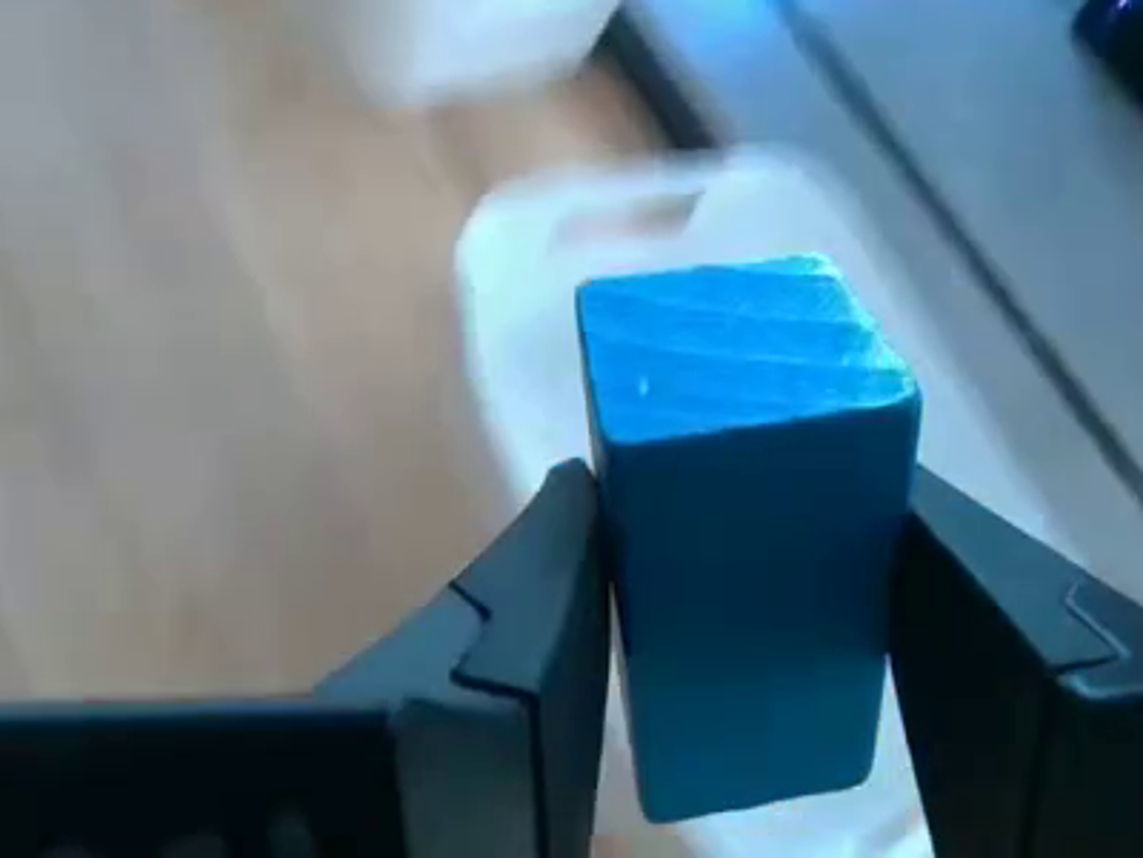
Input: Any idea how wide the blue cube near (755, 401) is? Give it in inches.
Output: Something like 1.1 inches.
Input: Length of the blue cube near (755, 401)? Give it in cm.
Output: About 6.0 centimetres, I think.
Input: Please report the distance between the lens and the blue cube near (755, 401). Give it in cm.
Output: About 8.3 centimetres from the camera.
